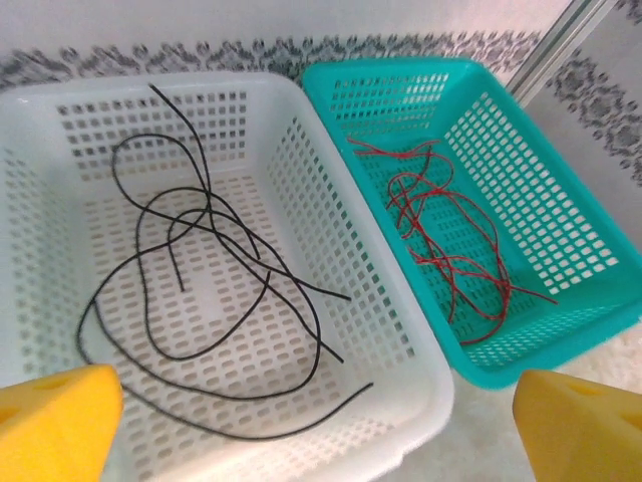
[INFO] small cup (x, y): No small cup in this image
